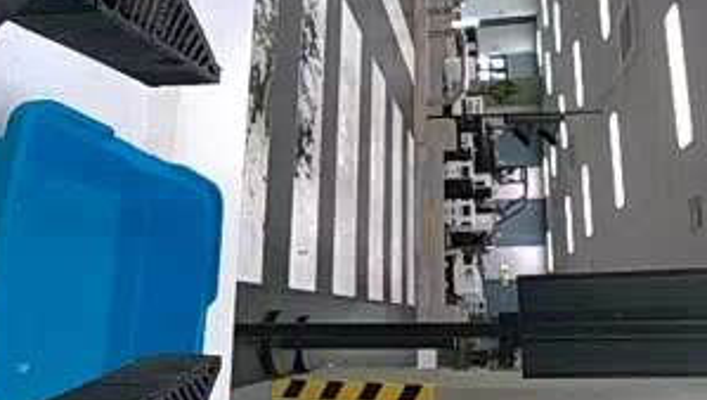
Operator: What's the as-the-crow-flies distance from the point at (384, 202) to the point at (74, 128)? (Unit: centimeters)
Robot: 455.4
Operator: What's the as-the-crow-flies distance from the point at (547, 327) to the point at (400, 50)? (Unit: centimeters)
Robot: 491.3
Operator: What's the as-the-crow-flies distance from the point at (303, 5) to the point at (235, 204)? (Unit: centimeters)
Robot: 266.6
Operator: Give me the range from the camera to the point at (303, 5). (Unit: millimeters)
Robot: 3128
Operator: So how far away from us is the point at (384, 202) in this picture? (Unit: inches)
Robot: 193.0
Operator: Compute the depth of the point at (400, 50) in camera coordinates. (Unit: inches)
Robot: 235.2
